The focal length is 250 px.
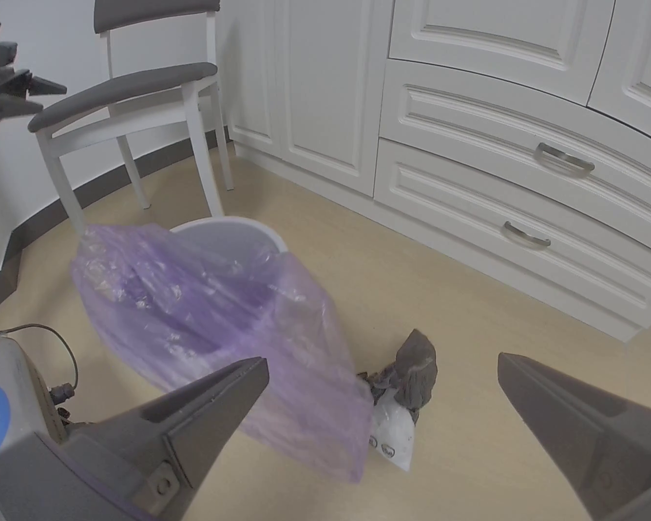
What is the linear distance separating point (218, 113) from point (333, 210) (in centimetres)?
49.0

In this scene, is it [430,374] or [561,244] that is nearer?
[430,374]

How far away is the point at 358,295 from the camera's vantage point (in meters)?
0.554

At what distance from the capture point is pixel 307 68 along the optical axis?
1.881 ft

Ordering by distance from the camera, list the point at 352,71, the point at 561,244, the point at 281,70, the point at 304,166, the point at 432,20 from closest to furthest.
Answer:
the point at 432,20, the point at 561,244, the point at 352,71, the point at 281,70, the point at 304,166

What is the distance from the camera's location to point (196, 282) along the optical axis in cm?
27.6

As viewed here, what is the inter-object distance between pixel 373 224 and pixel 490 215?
1.128 ft

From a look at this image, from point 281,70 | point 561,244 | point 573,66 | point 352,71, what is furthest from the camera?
point 281,70

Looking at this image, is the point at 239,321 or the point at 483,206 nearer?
the point at 239,321

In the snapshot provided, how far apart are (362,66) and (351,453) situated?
65.2 centimetres

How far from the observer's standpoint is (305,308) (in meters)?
0.217

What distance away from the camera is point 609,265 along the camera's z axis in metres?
0.303

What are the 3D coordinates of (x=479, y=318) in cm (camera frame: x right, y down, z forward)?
(32.8, 13.4, 47.8)

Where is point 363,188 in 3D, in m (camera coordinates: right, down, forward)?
(0.102, -0.199, 0.682)

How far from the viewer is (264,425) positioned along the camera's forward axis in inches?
6.68

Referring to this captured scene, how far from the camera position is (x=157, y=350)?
201 millimetres

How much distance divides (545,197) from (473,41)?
322mm

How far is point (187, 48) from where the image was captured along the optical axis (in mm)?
824

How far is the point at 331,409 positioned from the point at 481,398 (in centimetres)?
35.8

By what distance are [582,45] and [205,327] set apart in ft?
2.057

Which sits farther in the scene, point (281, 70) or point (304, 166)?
point (304, 166)

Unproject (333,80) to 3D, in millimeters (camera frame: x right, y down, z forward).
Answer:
(2, -448, 544)

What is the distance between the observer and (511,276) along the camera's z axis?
0.501 metres
